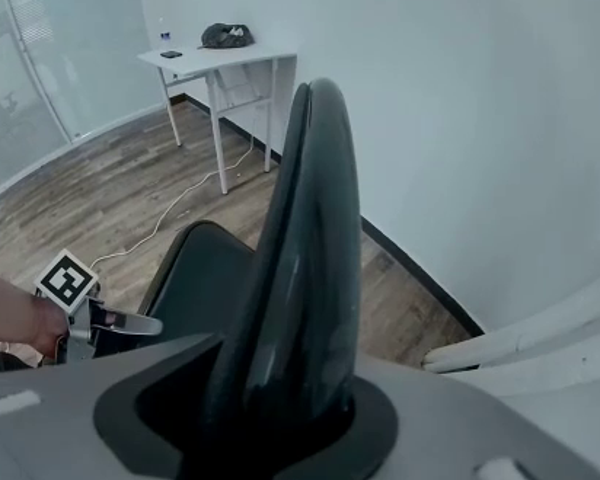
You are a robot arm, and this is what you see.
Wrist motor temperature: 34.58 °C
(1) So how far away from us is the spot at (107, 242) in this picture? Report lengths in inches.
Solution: 39.6 inches.
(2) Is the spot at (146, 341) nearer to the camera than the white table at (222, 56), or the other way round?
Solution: The spot at (146, 341).
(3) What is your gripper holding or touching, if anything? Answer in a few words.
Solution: A glossy, curved black object
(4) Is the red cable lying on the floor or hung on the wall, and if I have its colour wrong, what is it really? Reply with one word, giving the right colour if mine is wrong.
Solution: White
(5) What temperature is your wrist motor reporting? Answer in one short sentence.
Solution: My wrist motor is at 34.58 °C.
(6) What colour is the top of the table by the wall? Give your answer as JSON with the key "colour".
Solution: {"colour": "white"}
